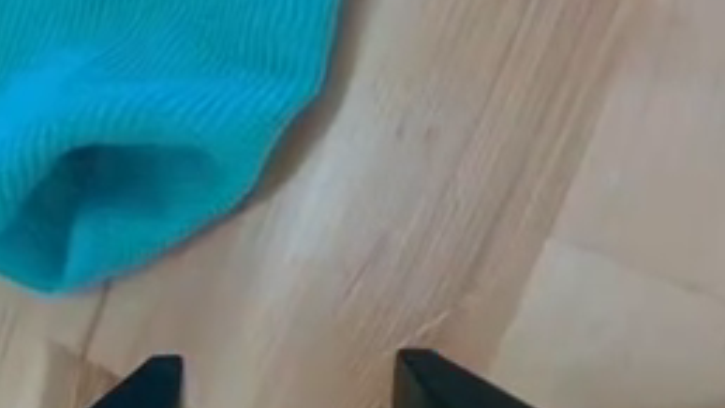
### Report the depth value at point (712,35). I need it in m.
0.163 m.

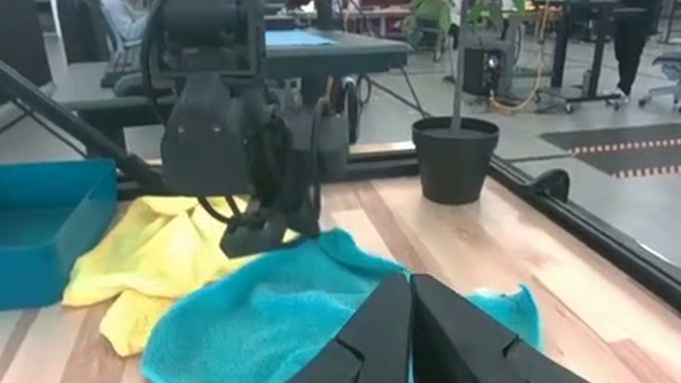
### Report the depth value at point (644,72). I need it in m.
5.242 m.

